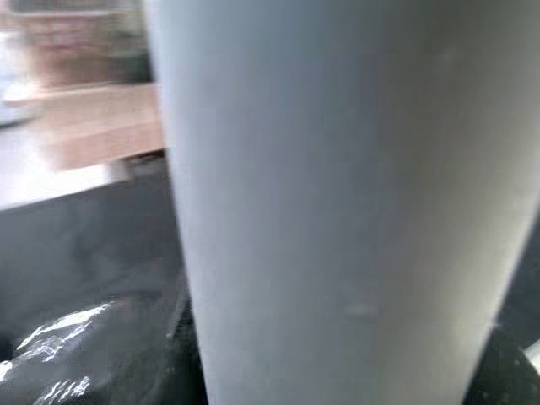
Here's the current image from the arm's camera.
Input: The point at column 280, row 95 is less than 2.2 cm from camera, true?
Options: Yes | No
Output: No
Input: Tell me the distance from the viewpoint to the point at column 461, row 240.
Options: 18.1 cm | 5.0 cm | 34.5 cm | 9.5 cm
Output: 5.0 cm
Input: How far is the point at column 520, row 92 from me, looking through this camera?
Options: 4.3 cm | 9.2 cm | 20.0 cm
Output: 4.3 cm
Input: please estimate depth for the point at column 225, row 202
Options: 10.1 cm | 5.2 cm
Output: 5.2 cm
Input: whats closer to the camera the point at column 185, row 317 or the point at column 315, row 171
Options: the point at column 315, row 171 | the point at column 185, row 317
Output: the point at column 315, row 171
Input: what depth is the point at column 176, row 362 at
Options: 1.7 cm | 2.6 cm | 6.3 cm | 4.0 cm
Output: 6.3 cm
